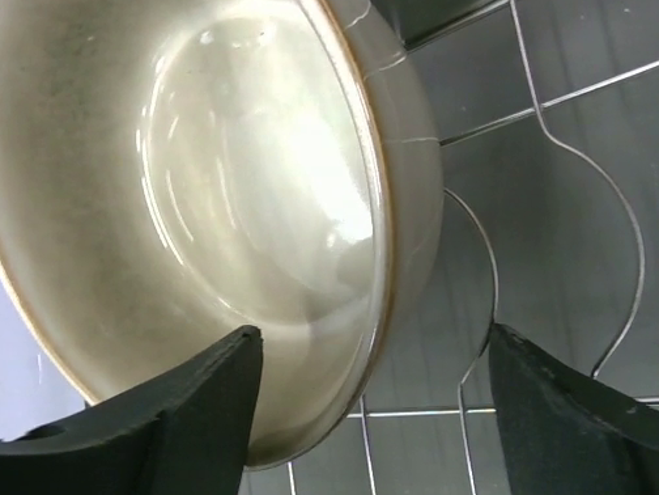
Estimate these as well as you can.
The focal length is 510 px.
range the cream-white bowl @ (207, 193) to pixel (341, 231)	5.6 cm
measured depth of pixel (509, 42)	19.6 cm
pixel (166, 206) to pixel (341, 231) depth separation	3.4 cm
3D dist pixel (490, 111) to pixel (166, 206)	12.9 cm
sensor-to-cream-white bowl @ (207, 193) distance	18.6 cm
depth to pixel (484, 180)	19.9 cm
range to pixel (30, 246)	17.4 cm
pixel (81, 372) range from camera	16.8 cm
